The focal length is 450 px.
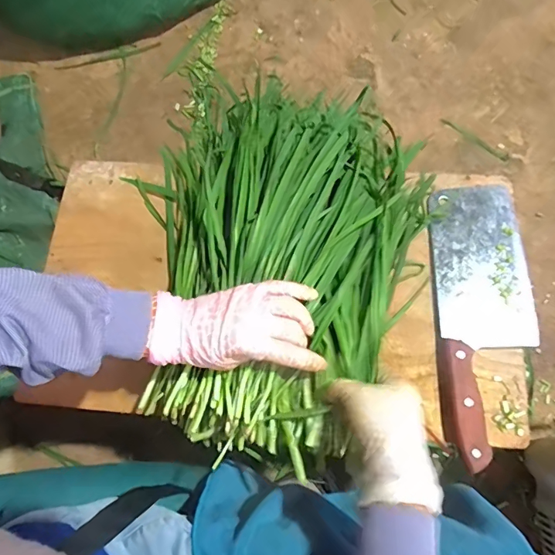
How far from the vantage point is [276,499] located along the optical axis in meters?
0.45

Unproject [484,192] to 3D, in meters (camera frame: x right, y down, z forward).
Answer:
(0.239, -0.098, 0.523)

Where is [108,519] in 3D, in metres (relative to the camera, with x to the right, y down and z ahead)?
(-0.146, 0.208, 0.387)

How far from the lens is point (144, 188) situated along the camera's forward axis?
0.55 metres

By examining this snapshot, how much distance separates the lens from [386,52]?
0.98 metres

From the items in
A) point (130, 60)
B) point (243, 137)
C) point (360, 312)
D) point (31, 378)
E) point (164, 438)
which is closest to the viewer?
point (31, 378)

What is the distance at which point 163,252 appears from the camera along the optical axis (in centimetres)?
53.3

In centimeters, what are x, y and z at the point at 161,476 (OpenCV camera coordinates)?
(-13.0, 22.5, 50.7)

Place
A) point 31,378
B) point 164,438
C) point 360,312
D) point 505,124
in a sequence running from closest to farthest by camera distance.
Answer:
point 31,378, point 360,312, point 164,438, point 505,124

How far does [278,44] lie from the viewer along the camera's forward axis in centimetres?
99.7

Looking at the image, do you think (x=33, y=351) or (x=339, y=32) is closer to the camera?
(x=33, y=351)

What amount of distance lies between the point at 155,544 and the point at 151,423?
1.316ft

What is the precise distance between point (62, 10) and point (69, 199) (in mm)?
575

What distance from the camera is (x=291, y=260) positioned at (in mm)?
429

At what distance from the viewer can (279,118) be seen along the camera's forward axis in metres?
0.52

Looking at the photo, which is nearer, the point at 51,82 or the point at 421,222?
the point at 421,222

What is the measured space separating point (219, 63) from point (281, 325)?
79.1 centimetres

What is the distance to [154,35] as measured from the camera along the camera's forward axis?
100.8cm

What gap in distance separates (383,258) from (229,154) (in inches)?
8.27

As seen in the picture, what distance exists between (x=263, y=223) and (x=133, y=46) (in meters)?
0.81

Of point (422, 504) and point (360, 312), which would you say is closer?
point (422, 504)

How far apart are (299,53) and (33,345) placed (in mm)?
886

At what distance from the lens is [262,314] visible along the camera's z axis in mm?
369
